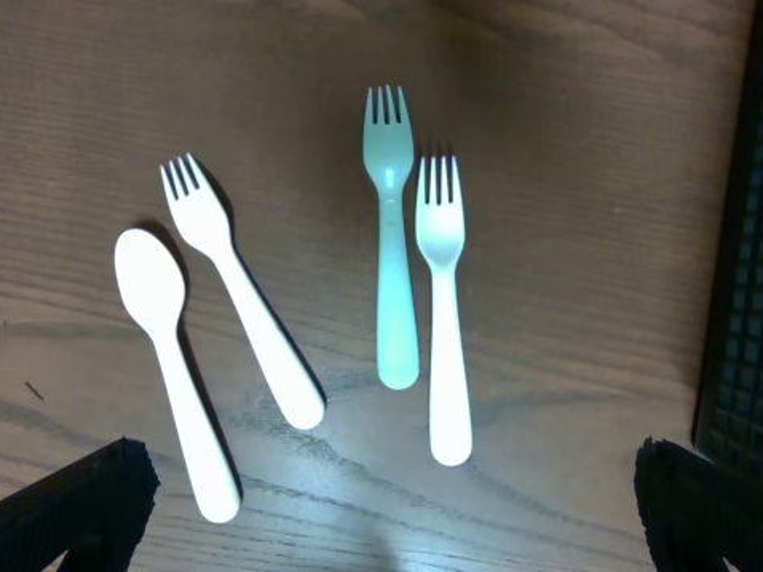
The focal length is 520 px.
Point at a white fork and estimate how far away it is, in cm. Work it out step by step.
Pixel: (439, 197)
Endpoints: (436, 166), (455, 464)
Apparent span = sqrt((455 - 436)^2 + (464 - 166)^2) = 299 px
Real span: about 15.9 cm
Depth = focal length * real span / apparent span = 520 * 15.9 / 299 = 27.7 cm
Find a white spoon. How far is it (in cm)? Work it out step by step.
Pixel: (152, 285)
Endpoints: (132, 228), (229, 519)
Apparent span = sqrt((229 - 132)^2 + (519 - 228)^2) = 307 px
Real span: about 16.2 cm
Depth = focal length * real span / apparent span = 520 * 16.2 / 307 = 27.4 cm
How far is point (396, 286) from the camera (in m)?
0.276
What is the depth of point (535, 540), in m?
0.282
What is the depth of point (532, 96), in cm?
27.7
